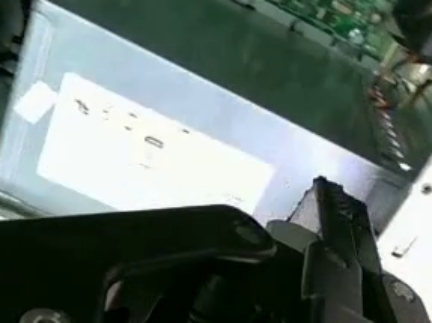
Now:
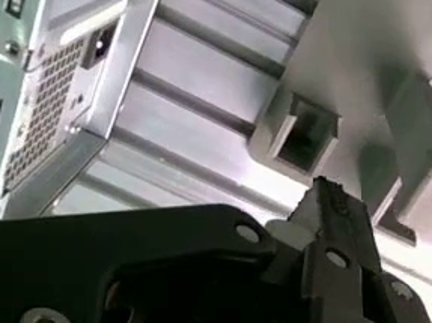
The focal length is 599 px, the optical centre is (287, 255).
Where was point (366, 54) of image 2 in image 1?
out of view
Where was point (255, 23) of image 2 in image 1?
out of view
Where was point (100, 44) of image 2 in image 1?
hidden
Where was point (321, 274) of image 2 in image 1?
on the gripper
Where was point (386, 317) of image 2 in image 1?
on the gripper
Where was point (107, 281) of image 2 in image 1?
on the gripper
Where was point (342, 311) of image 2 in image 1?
on the gripper
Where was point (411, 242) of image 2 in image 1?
out of view
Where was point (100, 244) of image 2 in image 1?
on the gripper
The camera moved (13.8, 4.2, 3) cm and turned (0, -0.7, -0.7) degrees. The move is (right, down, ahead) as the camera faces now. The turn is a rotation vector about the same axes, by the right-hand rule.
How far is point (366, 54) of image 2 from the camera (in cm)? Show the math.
Match in image 1: out of view, so can't triangulate
Depth by eye ≈ 32.9 cm
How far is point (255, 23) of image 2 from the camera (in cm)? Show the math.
Match in image 1: out of view, so can't triangulate
Depth by eye ≈ 33.1 cm
